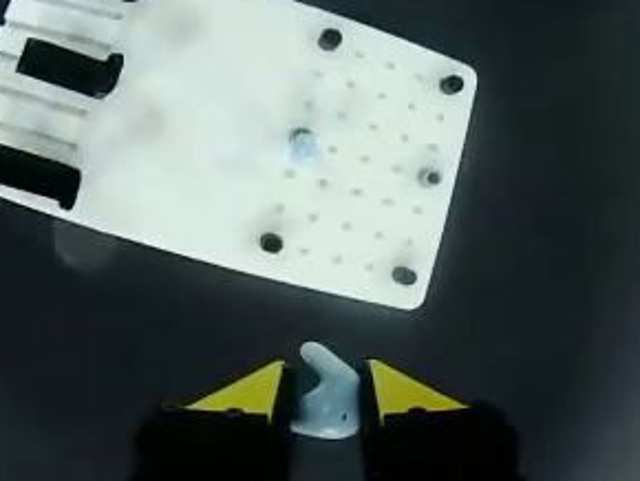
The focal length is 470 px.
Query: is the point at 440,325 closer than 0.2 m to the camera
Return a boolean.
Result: False
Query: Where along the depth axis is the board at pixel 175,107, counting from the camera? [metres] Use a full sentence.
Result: Along the camera's viewing axis, the board at pixel 175,107 is 0.240 m out.
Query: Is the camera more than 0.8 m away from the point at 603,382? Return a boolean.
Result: False
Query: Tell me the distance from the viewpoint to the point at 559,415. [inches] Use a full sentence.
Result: The point at 559,415 is at a depth of 12.8 in.
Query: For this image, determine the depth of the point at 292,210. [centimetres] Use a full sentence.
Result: In this image, the depth of the point at 292,210 is roughly 25.9 cm.
